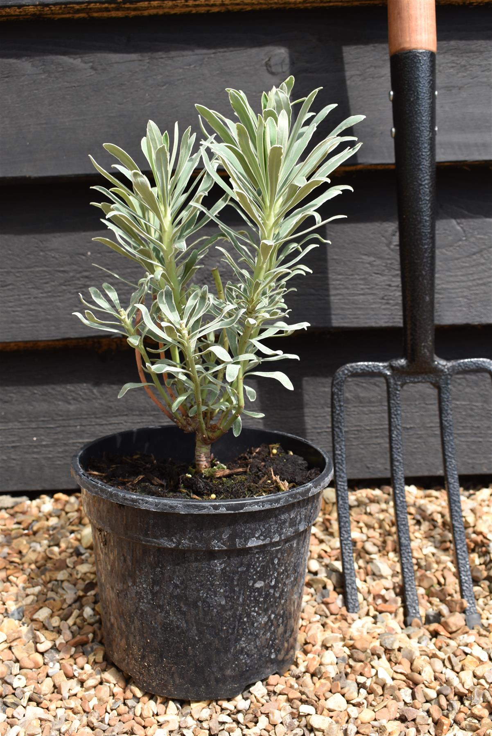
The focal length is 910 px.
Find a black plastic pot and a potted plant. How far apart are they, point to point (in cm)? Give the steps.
Black plastic pot: pixel (200, 570), depth ≈ 66.3 cm
Potted plant: pixel (200, 368), depth ≈ 70.5 cm
Difference across the image ≈ 14.8 cm
Depth difference = 70.5 − 66.3 = 4.2 cm
Distance = √(difference across the image² + depth difference²) = √(14.8² + 4.2²) = 15.4 cm
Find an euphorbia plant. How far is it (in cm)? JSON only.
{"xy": [173, 247], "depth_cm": 67.8}
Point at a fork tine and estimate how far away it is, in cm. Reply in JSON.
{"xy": [456, 500], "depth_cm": 82.4}
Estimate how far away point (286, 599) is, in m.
0.702
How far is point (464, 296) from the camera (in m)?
0.899
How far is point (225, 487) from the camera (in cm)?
69.8
